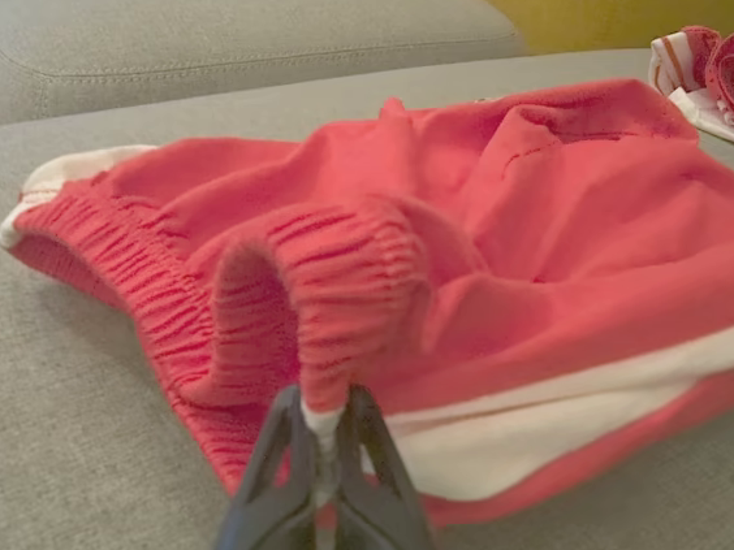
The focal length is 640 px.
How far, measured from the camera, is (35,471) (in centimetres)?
15.0

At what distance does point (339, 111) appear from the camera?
14.45 inches

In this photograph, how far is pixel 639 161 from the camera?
0.247 metres

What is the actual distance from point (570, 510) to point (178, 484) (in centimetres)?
10.5

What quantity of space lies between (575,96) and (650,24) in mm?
567

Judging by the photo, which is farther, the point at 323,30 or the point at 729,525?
the point at 323,30

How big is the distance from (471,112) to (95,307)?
161mm

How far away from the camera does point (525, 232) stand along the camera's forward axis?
0.716 feet

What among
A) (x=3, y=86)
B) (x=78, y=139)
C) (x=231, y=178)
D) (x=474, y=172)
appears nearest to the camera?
(x=231, y=178)

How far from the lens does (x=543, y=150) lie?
0.817 feet

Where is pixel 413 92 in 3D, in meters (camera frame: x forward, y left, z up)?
(0.405, -0.027, 0.110)

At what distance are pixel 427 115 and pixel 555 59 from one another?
1.031 feet

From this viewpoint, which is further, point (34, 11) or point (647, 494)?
point (34, 11)

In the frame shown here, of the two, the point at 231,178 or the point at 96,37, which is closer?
the point at 231,178

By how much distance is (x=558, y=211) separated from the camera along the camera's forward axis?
22.9cm

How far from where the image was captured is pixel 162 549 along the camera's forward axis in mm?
140

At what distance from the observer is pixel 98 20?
528mm

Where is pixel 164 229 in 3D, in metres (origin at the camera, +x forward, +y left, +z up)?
(0.172, 0.055, 0.012)

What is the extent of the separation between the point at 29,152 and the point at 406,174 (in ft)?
0.593

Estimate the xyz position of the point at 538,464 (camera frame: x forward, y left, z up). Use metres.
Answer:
(0.128, -0.035, -0.038)

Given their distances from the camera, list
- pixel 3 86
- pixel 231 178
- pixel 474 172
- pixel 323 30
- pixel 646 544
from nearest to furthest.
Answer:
pixel 646 544, pixel 231 178, pixel 474 172, pixel 3 86, pixel 323 30

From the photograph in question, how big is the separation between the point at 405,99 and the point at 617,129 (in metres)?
0.146

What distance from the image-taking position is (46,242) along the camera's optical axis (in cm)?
18.2
